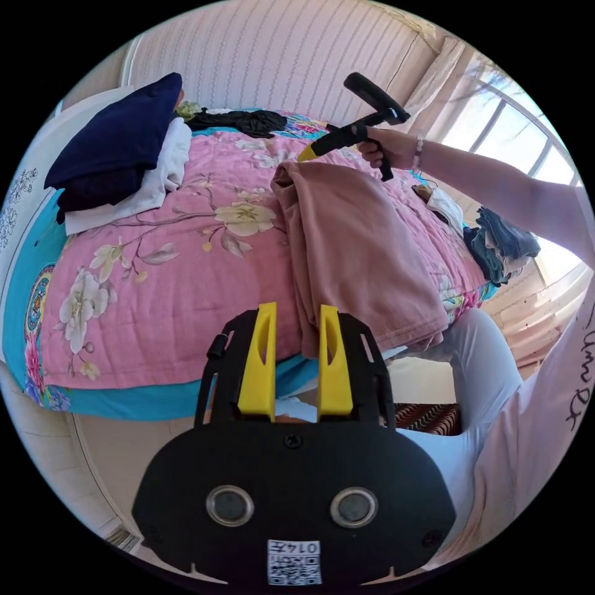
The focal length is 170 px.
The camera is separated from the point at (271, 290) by 8 inches.
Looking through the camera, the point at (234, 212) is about 9 inches away.
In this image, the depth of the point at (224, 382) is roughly 3 inches.
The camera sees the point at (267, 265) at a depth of 9 inches.
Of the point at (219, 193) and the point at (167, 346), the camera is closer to the point at (167, 346).
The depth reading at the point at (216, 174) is 11 inches.
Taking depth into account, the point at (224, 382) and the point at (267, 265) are 7 inches apart.
